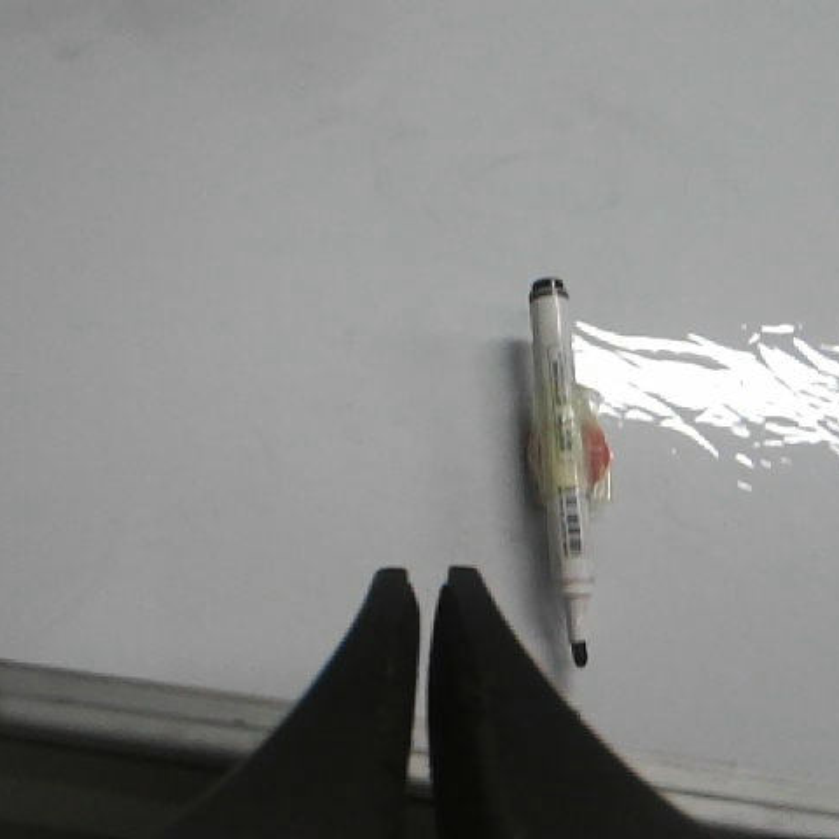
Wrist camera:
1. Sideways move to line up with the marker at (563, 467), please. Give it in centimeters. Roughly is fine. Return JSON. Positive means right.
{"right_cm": 5}
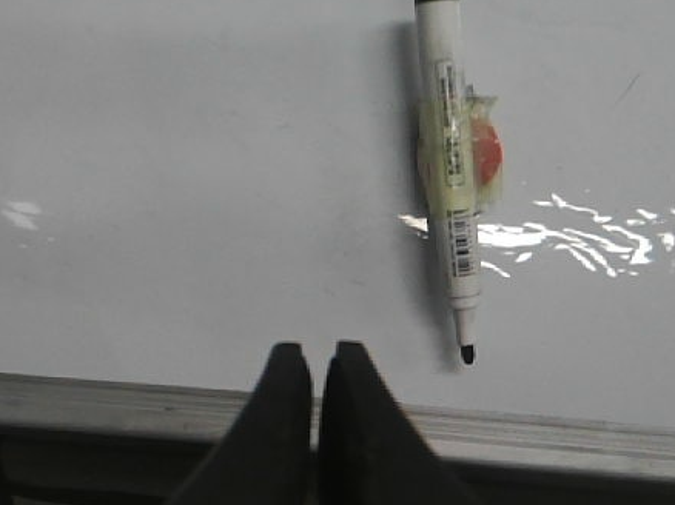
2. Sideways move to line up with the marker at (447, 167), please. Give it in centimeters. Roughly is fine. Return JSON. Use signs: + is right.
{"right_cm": 5}
